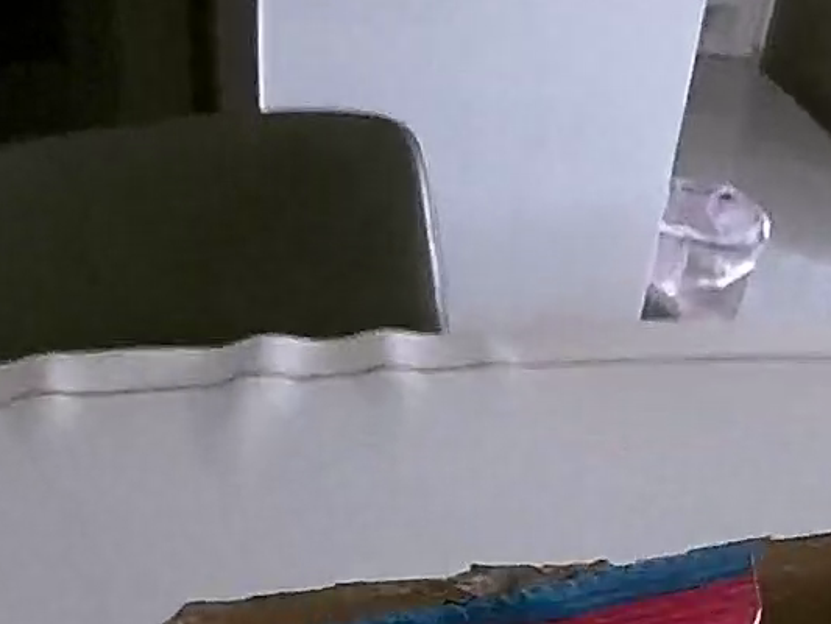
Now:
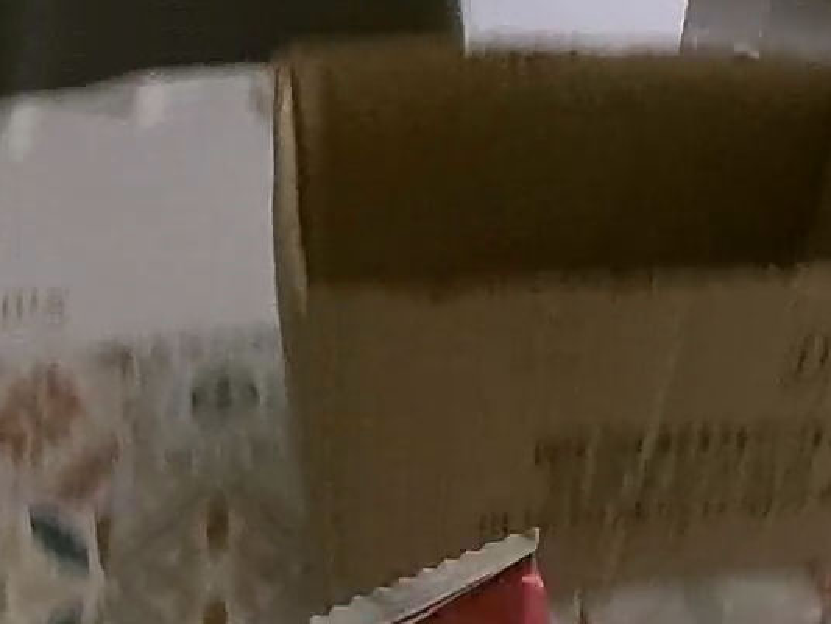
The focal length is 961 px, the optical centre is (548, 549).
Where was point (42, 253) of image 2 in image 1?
out of view
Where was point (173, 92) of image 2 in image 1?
[88, 377]
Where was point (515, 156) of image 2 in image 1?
out of view
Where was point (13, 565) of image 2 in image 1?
out of view
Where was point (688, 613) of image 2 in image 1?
out of view
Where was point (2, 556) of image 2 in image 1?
out of view
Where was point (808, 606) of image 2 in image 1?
out of view
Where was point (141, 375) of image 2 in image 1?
out of view
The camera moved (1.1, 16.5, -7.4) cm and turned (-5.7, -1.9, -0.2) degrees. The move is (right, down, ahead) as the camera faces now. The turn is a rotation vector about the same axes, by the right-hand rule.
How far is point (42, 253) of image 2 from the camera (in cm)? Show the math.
Same point in image 1: out of view, so can't triangulate
Estimated depth ~ 45.2 cm
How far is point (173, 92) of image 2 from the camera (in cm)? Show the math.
Same point in image 1: (88, 377)
Lens distortion: too large to triangulate
Estimated depth ~ 56.6 cm
